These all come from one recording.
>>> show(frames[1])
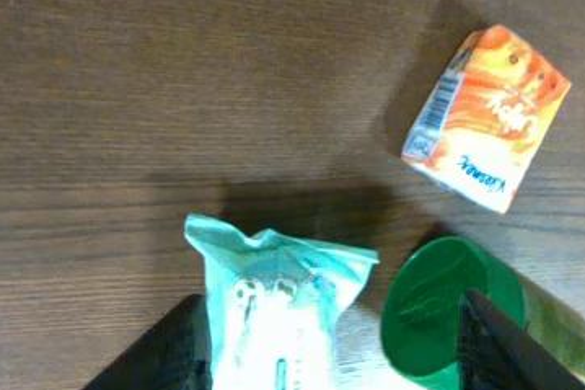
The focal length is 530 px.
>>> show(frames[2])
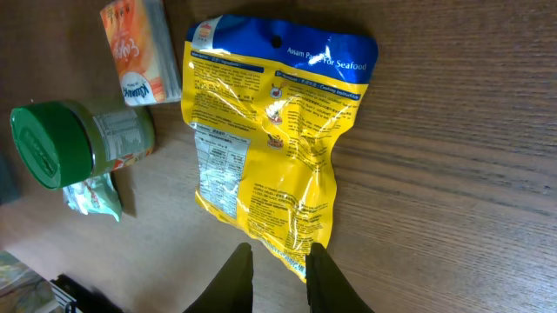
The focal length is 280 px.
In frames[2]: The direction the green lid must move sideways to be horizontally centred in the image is right.
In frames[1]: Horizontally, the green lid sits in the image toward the right.
